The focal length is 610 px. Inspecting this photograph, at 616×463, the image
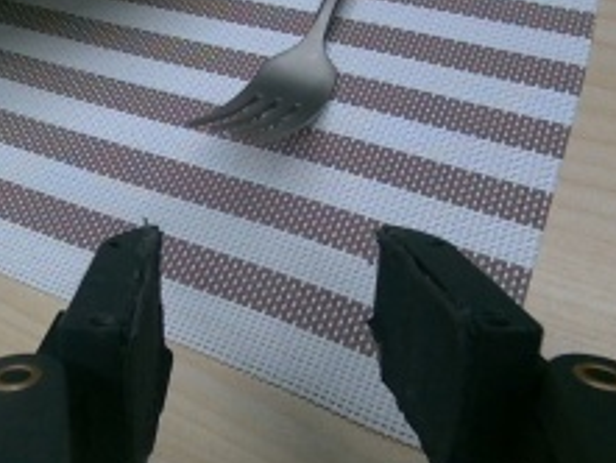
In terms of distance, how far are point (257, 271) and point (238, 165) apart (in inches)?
1.30

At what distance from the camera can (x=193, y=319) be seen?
143mm

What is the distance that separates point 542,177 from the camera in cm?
16.3

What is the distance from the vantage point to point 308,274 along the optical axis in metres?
0.149

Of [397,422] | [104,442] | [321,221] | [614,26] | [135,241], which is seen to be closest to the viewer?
[104,442]

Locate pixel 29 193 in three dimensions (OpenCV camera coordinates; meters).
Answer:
(-0.079, -0.011, 0.162)

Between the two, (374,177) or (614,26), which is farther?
(614,26)

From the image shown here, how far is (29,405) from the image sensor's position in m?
0.060

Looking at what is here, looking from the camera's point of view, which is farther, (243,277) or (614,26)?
(614,26)

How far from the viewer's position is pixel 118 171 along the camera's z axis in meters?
0.166

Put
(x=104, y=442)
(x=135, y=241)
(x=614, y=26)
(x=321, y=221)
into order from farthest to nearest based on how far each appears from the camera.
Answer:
1. (x=614, y=26)
2. (x=321, y=221)
3. (x=135, y=241)
4. (x=104, y=442)

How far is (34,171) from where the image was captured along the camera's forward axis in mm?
166

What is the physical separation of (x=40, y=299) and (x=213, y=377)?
5.0cm

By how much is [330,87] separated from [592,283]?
0.273 feet

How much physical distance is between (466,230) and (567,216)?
0.024 meters

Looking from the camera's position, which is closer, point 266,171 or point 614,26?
point 266,171

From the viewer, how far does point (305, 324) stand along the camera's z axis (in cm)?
14.2

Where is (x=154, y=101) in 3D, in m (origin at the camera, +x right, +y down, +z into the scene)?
(-0.047, -0.039, 0.179)

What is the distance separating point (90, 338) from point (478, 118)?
13.4 centimetres

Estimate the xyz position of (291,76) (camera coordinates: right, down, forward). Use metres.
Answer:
(-0.005, -0.045, 0.178)

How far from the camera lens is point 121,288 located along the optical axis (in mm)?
77

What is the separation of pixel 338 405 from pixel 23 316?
0.080m

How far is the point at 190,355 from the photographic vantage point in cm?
13.8
